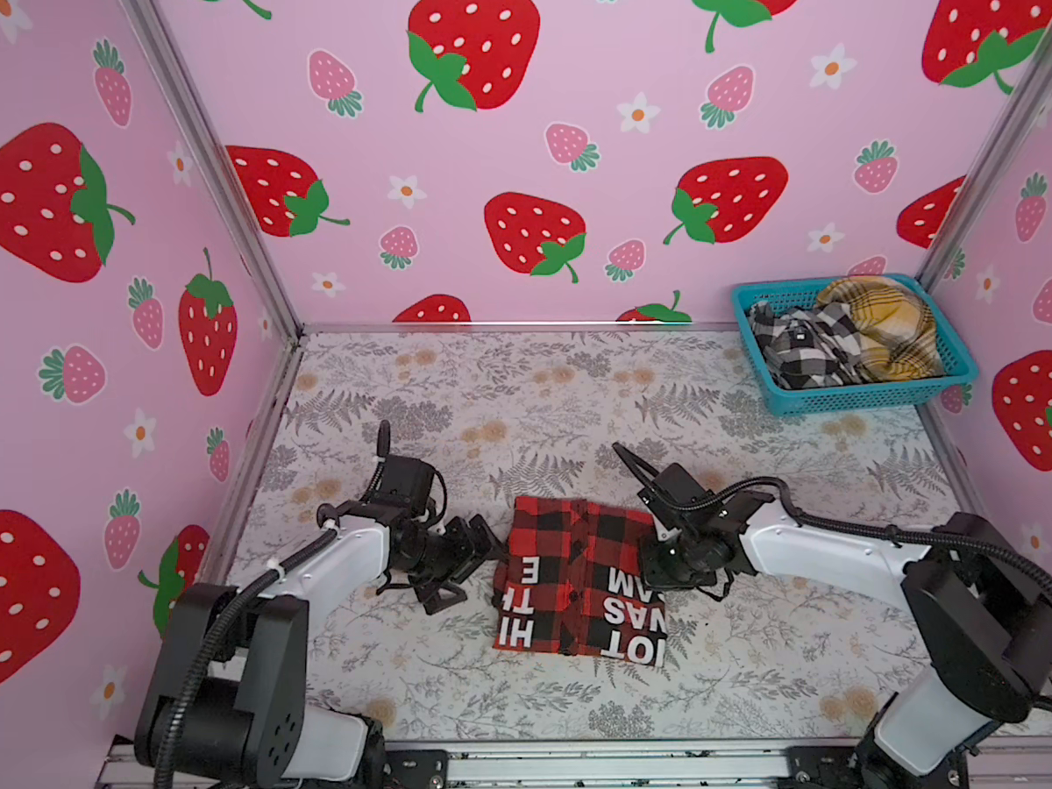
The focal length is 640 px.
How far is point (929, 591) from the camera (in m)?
0.463
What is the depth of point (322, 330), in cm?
124.6
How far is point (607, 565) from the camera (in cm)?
88.5
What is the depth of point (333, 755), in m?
0.636
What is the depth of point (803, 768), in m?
0.758
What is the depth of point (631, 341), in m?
1.217
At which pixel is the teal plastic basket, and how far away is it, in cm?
(958, 370), 106.3 cm
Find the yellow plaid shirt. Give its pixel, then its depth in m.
(899, 326), 1.081 m
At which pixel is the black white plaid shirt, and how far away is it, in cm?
(802, 351), 106.4 cm
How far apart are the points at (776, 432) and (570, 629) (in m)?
0.494
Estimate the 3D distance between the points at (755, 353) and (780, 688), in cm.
50.7
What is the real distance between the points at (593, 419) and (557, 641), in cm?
38.9
